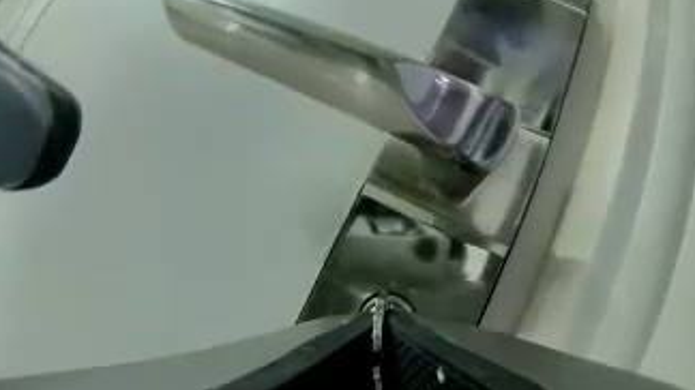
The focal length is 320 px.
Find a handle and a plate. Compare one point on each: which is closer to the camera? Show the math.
Handle: at (318, 65), depth ≈ 9.2 cm
Plate: at (535, 24), depth ≈ 15.5 cm
Compare the depths: 9.2 < 15.5
Closer to the camera: handle
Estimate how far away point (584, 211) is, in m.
0.12
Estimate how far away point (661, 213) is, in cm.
9.3
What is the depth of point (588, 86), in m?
0.14
